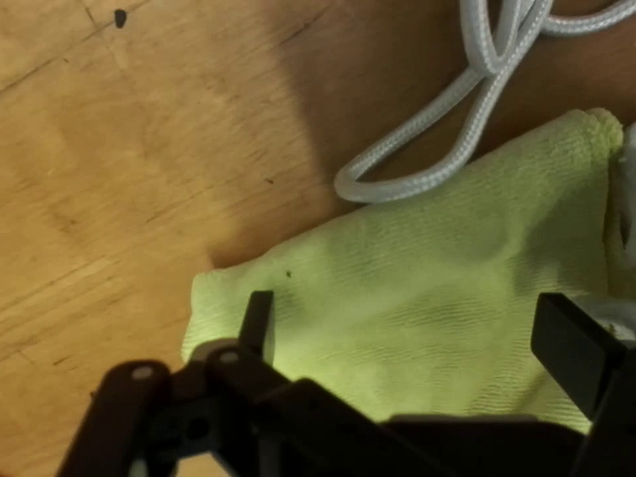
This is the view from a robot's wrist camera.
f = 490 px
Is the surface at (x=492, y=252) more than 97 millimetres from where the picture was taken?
Yep

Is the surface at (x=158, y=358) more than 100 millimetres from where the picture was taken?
Yep

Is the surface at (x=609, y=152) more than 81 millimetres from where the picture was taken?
Yep

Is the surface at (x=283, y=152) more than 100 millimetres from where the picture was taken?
Yep

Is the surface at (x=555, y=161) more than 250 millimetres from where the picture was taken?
Nope

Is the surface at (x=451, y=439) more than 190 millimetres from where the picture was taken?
Nope

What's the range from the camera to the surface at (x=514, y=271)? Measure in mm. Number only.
185

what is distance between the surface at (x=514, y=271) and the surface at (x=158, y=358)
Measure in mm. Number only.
171

